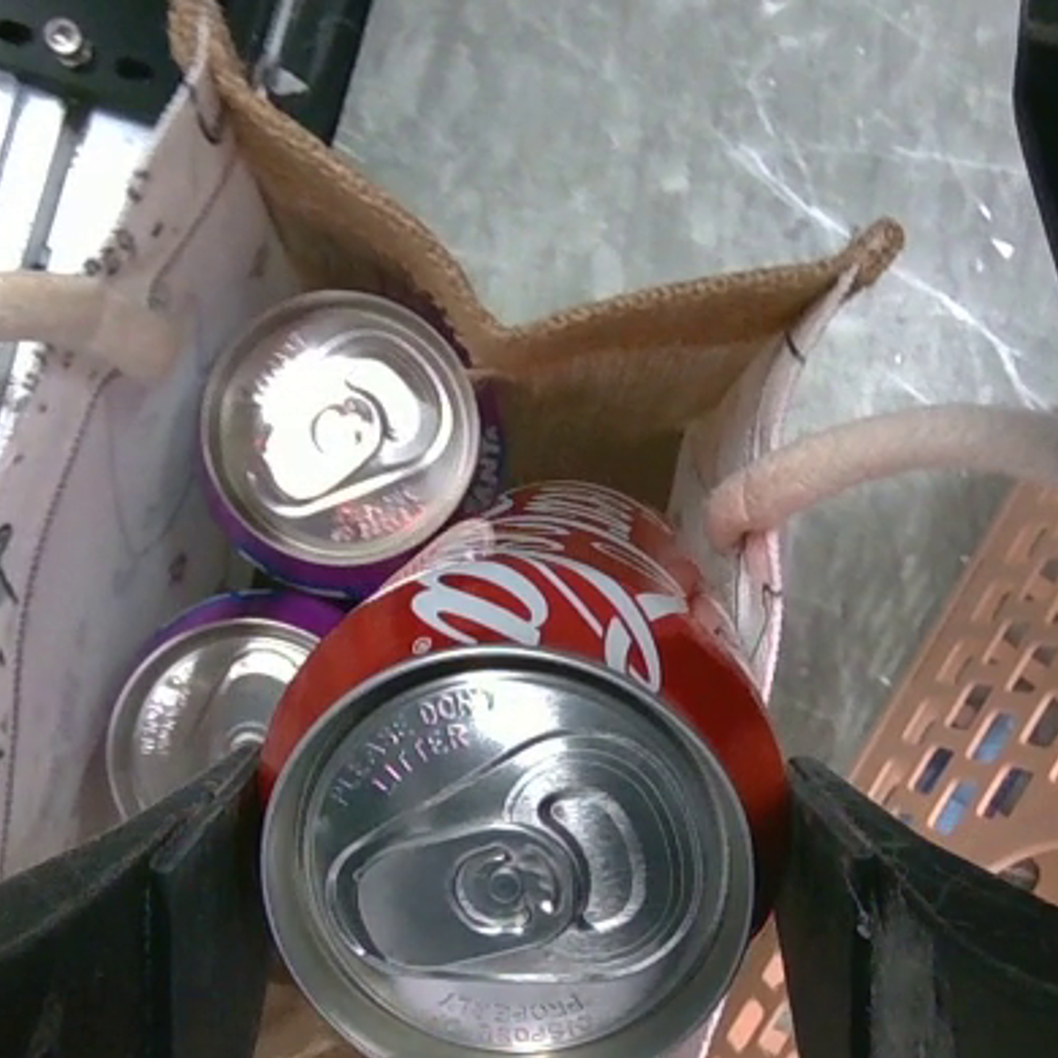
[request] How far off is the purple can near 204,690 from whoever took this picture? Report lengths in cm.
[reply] 20.8 cm.
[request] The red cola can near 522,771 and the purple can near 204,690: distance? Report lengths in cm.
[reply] Looks like 11.8 cm.
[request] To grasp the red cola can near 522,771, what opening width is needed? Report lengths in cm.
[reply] Around 6.1 cm across.
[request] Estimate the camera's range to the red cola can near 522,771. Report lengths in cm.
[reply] The depth is 11.1 cm.
